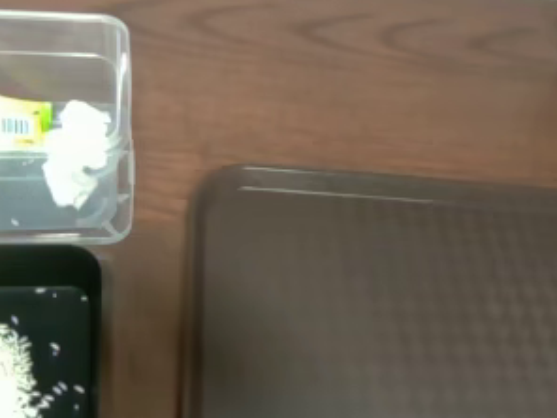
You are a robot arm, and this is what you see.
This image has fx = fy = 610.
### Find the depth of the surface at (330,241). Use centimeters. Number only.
49.0

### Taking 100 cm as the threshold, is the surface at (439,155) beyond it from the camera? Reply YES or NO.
NO

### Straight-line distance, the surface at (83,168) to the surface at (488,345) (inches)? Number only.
12.5

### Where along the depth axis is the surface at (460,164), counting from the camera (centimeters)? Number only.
56.8

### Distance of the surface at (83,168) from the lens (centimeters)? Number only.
40.4

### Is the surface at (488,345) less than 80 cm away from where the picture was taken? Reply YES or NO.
YES

